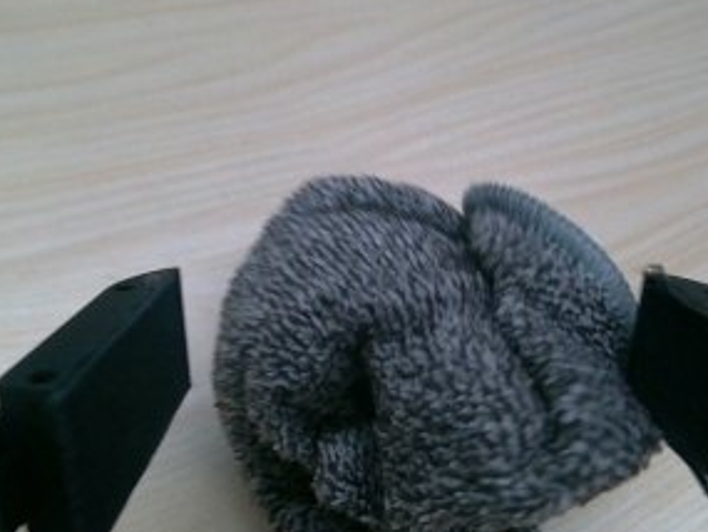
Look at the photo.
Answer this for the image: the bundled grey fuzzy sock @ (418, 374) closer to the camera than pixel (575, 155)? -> Yes.
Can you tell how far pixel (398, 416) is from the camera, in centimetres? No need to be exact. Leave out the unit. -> 8
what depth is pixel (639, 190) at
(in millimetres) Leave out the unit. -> 223
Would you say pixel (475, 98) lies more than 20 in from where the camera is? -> No.
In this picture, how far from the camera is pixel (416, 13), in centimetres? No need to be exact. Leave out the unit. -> 27
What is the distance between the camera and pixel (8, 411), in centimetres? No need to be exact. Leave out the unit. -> 6
